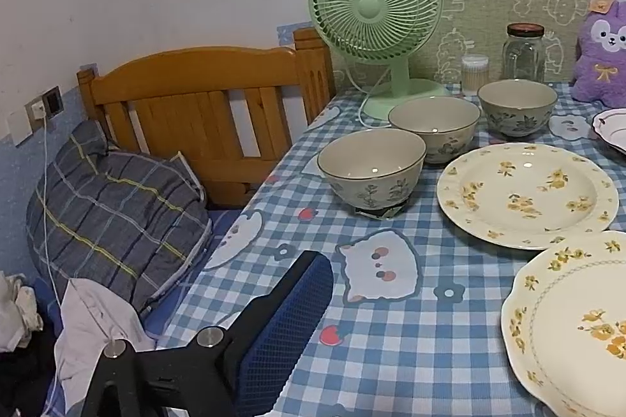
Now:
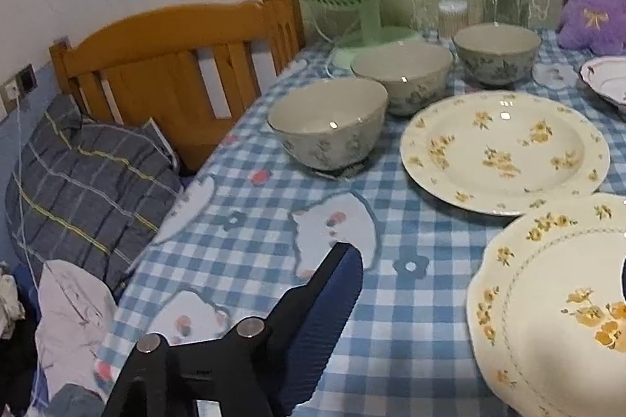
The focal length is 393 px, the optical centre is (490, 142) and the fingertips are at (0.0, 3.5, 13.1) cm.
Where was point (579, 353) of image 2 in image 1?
[593, 361]
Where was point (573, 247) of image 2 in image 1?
[588, 275]
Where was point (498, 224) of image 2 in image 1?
[522, 257]
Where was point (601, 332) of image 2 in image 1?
[611, 345]
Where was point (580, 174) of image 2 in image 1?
[592, 215]
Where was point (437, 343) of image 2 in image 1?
[474, 355]
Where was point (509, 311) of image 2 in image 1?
[535, 327]
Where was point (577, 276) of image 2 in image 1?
[591, 299]
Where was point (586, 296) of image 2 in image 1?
[598, 315]
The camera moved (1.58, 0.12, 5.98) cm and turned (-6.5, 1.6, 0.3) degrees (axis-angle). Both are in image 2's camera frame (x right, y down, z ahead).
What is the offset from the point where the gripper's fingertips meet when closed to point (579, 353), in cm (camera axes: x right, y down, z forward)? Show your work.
Same point in image 1: (593, 361)
Lens distortion: too large to triangulate
Depth ≈ 22.8 cm
Right of the camera ≈ 5.8 cm
Down from the camera ≈ 13.9 cm
Offset = (right, down, depth) - fingertips = (5.8, 13.9, 22.8) - (0.0, 3.5, 13.1) = (5.8, 10.4, 9.7) cm
Is that point where the fingertips would close? no
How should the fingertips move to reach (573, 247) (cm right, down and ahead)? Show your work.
Same point in image 1: (588, 275)
Lens distortion: too large to triangulate
Depth ≈ 29.8 cm
Right of the camera ≈ 6.6 cm
Down from the camera ≈ 8.3 cm
Offset = (right, down, depth) - fingertips = (6.6, 8.3, 29.8) - (0.0, 3.5, 13.1) = (6.6, 4.8, 16.7) cm
Is that point where the fingertips would close? no
